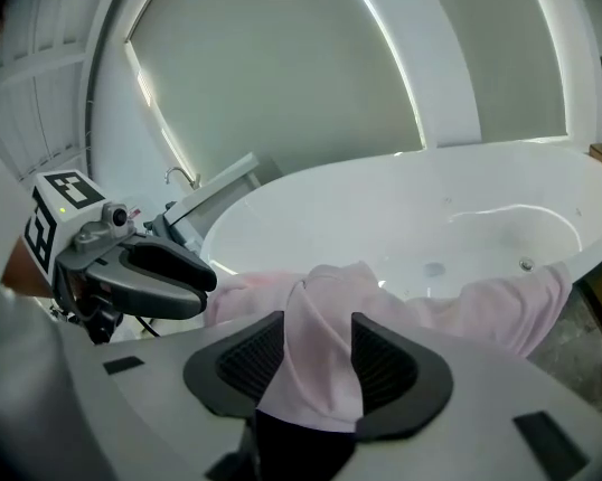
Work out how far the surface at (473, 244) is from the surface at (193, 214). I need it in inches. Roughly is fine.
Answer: approx 43 in
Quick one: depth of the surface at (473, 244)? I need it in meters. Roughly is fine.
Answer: Roughly 0.49 m from the viewpoint.
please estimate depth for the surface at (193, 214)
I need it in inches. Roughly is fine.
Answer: Approximately 21 in.
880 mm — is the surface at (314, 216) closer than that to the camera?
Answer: yes
